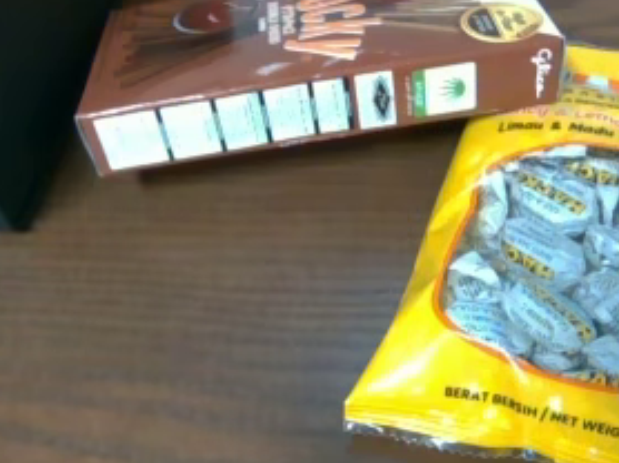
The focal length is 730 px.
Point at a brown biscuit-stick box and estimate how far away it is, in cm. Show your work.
Pixel: (317, 56)
Opposite edges: (83, 90), (546, 15)
Apparent size = √((546 - 83)² + (90 - 15)²) = 469 px
Real size ≈ 14.4 cm
Depth = focal length × real size / apparent size = 730 × 14.4 / 469 = 22.4 cm
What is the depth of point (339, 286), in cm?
22.3
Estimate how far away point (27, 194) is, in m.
0.243
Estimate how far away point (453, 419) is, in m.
0.184
